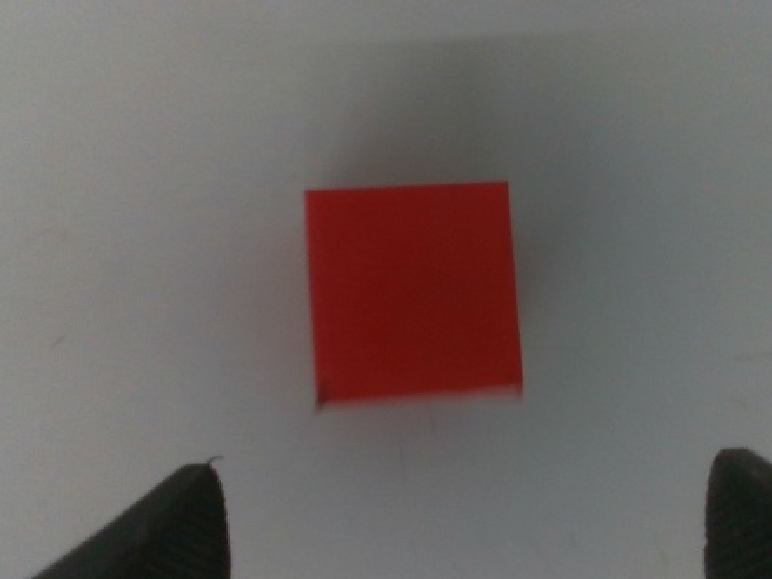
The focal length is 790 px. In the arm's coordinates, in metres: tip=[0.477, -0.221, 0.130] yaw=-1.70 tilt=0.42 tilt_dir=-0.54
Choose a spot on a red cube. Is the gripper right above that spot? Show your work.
Red cube: at (411, 244)
Spot straight below the gripper: (391, 416)
Error right in the picture ≈ 0.001 m
Error up in the picture ≈ 0.046 m
Picture right, in the arm's axes = (cos(yaw), sin(yaw)) = (cos(-1.70), sin(-1.70)) = (-0.129, -0.992)
Picture up, in the arm's axes = (-sin(yaw), cos(yaw)) = (0.992, -0.129)
Move = error right × picture right + error up × picture up = 0.001 × (-0.129, -0.992) + 0.046 × (0.992, -0.129) = (0.046, -0.007) m
New position = tip + move = (0.477, -0.221) + (0.046, -0.007) = (0.523, -0.228) m
Distance to move = √(0.046² + (-0.007)²) = 0.047 m
Lined up (within 0.02 m)? 0.047 ≥ 0.02, so no
